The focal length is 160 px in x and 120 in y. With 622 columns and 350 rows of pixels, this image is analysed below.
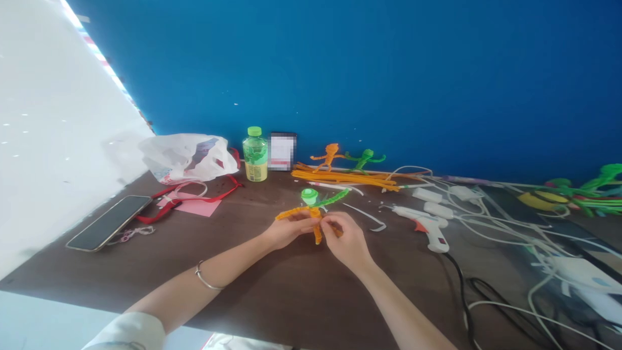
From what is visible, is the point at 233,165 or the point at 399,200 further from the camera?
the point at 399,200

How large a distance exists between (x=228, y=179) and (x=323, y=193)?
28.6 cm

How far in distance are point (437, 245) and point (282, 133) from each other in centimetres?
47.6

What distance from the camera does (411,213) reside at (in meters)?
0.456

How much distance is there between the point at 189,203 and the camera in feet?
1.145

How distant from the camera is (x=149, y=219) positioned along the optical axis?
29.1 centimetres

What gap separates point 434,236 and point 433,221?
0.142ft

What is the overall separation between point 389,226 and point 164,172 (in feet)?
2.015

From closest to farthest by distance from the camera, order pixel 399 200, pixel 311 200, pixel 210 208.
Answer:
pixel 311 200, pixel 210 208, pixel 399 200

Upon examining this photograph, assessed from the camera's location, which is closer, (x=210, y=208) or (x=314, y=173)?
(x=210, y=208)

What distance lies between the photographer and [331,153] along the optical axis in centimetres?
49.3

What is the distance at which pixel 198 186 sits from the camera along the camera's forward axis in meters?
0.402

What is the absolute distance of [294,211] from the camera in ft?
1.050

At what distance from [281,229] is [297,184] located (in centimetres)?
21.9

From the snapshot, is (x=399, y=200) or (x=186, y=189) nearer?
(x=186, y=189)

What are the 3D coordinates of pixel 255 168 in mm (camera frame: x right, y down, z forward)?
(-148, -22, 408)

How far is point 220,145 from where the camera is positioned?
316 mm

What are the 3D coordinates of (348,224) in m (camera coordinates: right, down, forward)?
(0.060, 0.111, 0.301)

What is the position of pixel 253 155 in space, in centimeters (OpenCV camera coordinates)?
(-13.6, -6.2, 36.4)

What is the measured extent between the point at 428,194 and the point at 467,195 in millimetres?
121

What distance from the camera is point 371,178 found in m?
0.561

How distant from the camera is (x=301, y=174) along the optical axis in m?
0.507

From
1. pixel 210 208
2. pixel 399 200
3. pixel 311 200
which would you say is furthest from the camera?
pixel 399 200
